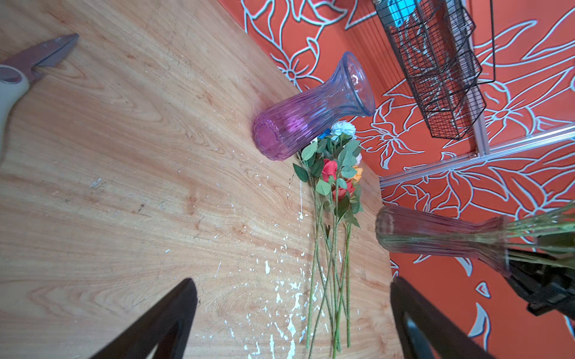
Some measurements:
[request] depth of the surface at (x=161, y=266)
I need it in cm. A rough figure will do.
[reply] About 24 cm
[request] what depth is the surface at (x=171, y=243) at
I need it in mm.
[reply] About 259 mm
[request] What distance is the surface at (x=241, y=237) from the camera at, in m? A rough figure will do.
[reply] About 0.34 m
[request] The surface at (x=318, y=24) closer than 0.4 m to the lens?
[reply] No
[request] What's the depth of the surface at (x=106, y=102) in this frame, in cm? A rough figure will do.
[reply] About 25 cm
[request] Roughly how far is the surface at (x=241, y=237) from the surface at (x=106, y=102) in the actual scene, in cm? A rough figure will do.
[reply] About 25 cm
